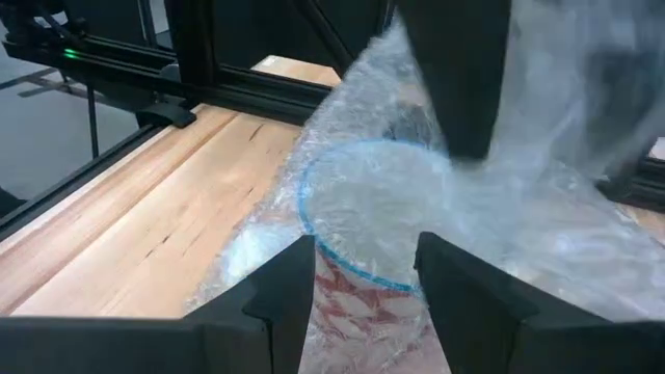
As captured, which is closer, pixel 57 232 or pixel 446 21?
pixel 446 21

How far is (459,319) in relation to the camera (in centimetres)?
7.9

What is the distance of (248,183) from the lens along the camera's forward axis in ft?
0.974

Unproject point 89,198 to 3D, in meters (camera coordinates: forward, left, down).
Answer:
(0.266, 0.194, 0.007)

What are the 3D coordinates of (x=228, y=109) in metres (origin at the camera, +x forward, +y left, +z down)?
(0.387, 0.123, -0.092)

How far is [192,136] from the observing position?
1.123 ft

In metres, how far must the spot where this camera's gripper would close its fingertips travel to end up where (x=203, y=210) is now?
0.196

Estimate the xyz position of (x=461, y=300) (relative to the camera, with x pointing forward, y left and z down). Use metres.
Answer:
(0.077, -0.029, 0.025)

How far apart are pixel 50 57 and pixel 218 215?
0.368 metres

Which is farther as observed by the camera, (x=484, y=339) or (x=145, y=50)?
(x=145, y=50)

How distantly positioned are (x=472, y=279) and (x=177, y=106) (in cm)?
37.3

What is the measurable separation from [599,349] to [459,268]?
0.122ft

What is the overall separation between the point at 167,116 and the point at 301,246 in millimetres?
317

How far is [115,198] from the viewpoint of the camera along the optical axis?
0.268m

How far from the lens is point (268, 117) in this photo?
0.381 m

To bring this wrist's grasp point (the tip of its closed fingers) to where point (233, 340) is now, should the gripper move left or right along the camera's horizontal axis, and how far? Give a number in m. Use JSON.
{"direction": "left", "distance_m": 0.023}

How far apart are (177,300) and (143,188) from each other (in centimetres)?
11.7

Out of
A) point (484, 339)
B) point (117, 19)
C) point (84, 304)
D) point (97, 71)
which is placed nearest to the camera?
point (484, 339)

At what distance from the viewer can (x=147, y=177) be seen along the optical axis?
29.1 cm

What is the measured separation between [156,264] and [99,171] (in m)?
0.124

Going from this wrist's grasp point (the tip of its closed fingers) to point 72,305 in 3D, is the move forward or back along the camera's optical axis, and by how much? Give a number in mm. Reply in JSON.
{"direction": "forward", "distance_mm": 91}

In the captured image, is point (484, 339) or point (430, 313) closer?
point (484, 339)

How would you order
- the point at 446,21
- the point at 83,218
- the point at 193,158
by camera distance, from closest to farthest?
the point at 446,21 → the point at 83,218 → the point at 193,158

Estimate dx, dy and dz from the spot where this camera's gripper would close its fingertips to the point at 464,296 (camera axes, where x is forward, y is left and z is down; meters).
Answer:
(-0.033, -0.018, 0.005)

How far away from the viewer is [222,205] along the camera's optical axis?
27.4 cm

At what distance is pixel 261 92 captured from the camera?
0.391m

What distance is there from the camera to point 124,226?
0.248 metres
